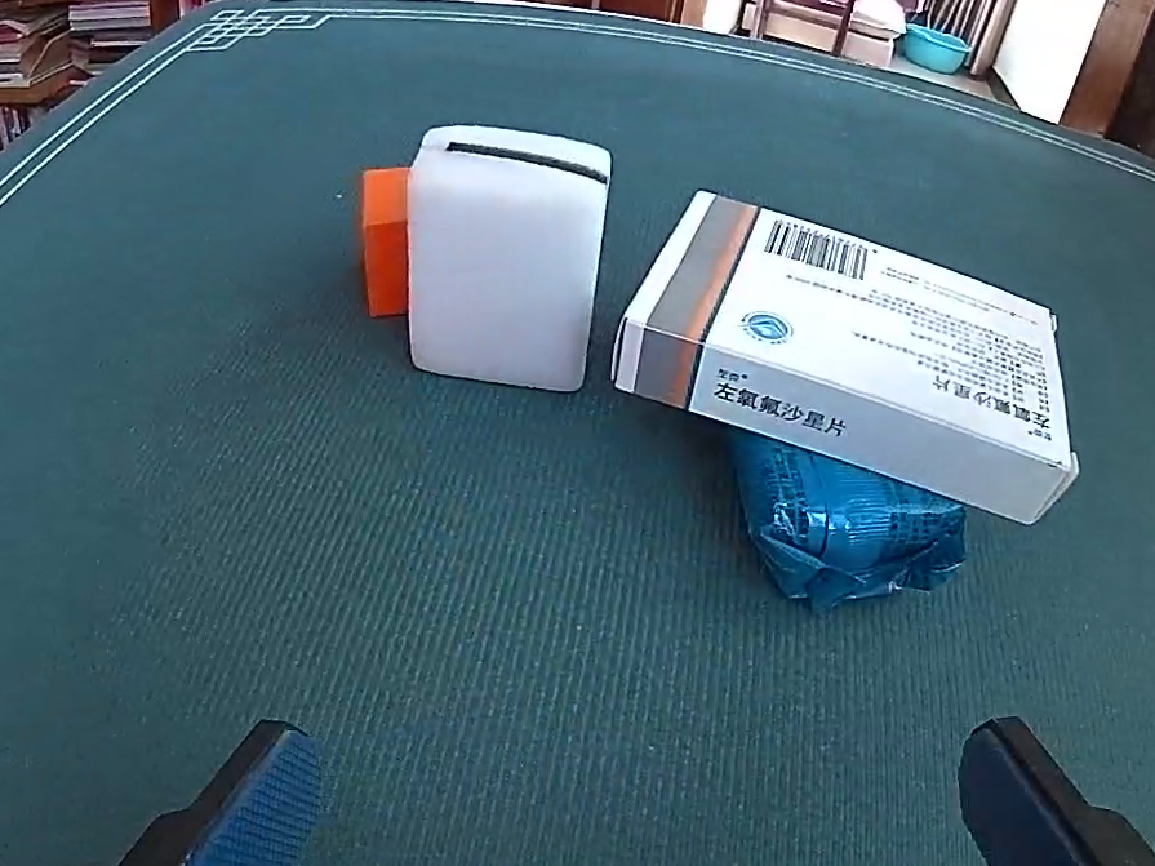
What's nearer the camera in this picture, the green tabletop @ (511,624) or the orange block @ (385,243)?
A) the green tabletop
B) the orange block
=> A)
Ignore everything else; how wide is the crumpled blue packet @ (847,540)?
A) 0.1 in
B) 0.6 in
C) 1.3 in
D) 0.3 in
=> C)
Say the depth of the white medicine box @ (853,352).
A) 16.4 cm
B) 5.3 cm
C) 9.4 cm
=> A)
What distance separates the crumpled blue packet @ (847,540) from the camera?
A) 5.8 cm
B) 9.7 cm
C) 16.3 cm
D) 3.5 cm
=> C)
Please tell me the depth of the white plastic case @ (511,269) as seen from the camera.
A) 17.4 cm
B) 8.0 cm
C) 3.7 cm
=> A)
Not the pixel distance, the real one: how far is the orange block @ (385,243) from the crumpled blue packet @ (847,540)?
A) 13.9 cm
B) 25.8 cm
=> A)
